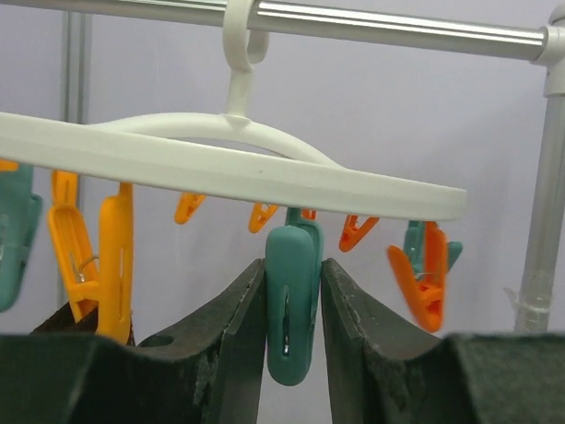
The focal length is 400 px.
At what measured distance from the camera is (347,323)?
8.4cm

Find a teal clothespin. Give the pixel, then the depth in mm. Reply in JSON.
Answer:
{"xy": [292, 315], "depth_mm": 132}

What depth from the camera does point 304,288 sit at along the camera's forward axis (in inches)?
5.11

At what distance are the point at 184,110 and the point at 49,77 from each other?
24.0cm

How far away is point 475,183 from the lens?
481 mm

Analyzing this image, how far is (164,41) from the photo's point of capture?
63.4 cm

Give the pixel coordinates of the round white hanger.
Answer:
[206,164]

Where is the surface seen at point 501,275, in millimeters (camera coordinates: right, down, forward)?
(270, 78, 478)

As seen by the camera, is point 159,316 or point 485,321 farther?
point 159,316

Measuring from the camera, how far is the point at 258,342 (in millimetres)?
111

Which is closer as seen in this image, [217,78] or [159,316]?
[217,78]

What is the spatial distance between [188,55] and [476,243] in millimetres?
494

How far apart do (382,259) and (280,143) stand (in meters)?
0.29

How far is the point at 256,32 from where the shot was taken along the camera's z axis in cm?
29.2

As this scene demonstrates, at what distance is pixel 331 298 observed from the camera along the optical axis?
10.7 cm

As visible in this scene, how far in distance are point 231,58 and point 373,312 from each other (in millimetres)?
240

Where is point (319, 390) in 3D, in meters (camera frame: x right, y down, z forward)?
(0.055, 0.266, 0.586)

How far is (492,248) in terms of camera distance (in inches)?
18.87

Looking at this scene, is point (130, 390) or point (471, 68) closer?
point (130, 390)
